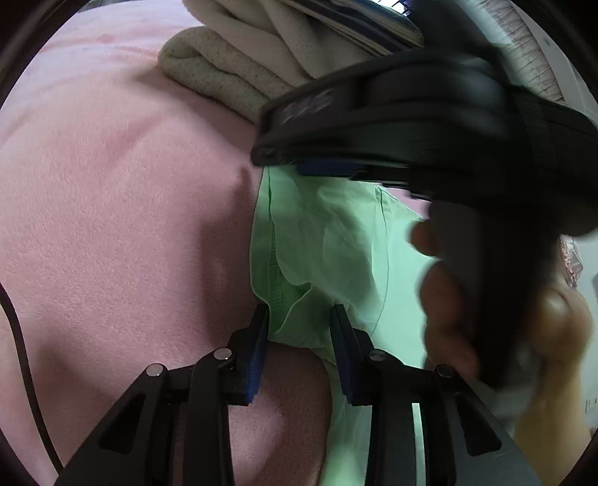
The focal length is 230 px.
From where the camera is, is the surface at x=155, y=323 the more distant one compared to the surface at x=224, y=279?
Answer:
nope
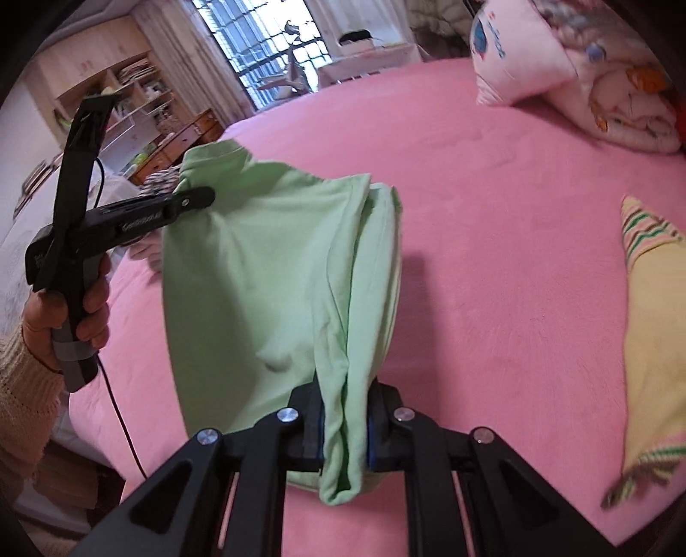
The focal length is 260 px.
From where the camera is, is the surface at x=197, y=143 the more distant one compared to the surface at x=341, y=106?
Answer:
yep
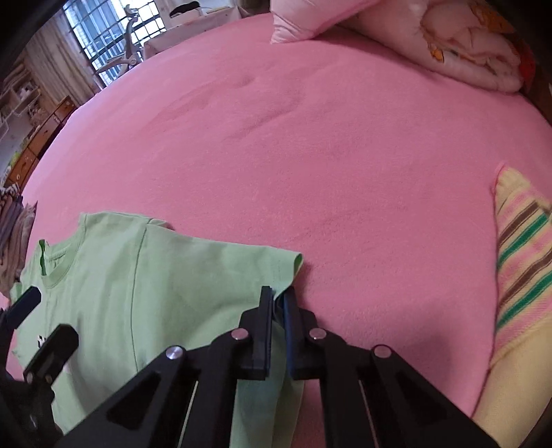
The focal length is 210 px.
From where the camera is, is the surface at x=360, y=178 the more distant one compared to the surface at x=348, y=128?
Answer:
nope
